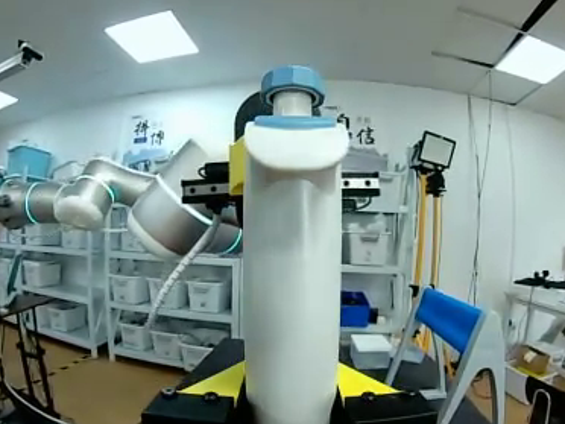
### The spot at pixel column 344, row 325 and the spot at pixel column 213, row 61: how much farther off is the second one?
0.57 metres

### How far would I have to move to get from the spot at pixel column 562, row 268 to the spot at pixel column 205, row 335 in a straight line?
3.61 metres

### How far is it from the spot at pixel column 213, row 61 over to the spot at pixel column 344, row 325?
2.42 metres

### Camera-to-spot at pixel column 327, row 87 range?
2.84 metres

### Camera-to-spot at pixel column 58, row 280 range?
2.78 metres

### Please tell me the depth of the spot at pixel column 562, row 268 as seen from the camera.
2.38 metres

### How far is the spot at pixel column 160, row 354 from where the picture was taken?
2.25 metres

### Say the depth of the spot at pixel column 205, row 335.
2.37 metres

